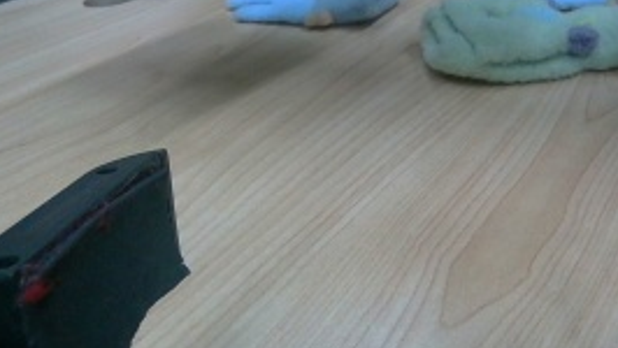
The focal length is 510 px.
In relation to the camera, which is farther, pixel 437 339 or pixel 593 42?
pixel 593 42

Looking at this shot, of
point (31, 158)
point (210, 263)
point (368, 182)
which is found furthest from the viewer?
point (31, 158)

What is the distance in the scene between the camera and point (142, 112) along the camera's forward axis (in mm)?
272

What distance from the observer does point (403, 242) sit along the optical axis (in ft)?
0.571

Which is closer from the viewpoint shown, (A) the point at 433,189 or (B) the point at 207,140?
(A) the point at 433,189

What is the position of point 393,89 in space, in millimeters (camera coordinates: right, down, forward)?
(44, -44, 256)

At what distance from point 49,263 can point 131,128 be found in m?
0.203

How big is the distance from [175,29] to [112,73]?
0.217 ft

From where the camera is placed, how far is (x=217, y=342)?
0.509ft

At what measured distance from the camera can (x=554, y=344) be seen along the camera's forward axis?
0.443 feet

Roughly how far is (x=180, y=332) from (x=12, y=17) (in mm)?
376

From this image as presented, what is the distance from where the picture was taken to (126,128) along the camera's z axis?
0.261m

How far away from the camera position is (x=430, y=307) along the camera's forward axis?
0.498 ft

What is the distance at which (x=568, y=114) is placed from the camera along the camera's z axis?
218 millimetres

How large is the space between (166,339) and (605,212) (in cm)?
15.3

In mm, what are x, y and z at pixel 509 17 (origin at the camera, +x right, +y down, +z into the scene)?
(105, -82, 249)

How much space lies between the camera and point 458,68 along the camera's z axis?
24.6 cm

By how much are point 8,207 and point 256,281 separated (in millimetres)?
121

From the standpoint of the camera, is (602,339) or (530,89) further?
(530,89)

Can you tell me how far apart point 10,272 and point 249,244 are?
0.122 metres

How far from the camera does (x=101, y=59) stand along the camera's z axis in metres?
0.337

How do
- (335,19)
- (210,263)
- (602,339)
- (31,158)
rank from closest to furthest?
(602,339)
(210,263)
(31,158)
(335,19)

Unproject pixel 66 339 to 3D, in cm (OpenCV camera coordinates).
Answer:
(-3.2, 2.2, 7.1)
